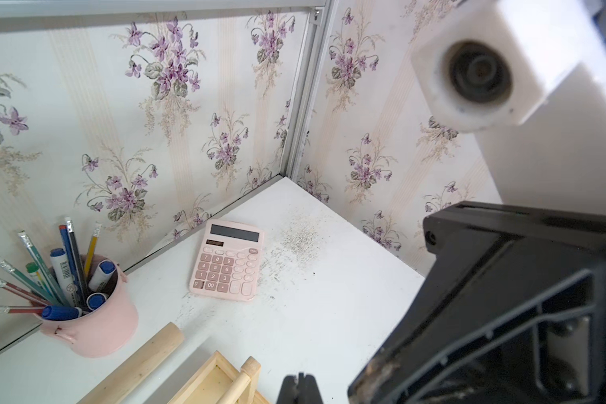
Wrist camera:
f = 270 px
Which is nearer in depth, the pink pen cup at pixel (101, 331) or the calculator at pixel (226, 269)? the pink pen cup
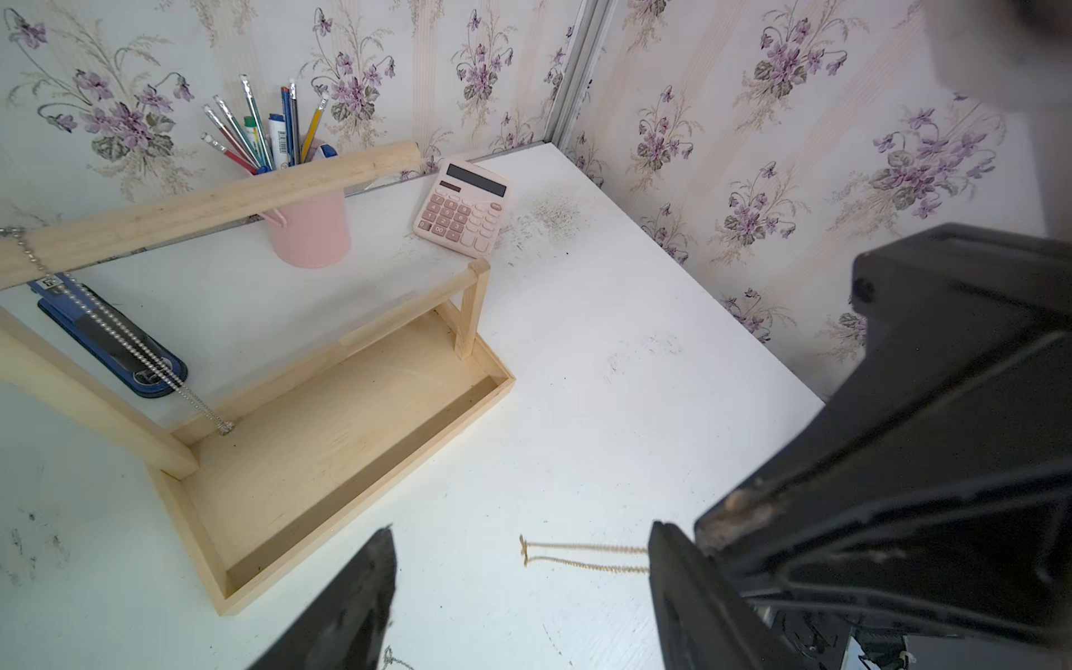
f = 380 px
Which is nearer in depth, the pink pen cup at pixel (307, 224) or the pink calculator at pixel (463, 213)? the pink pen cup
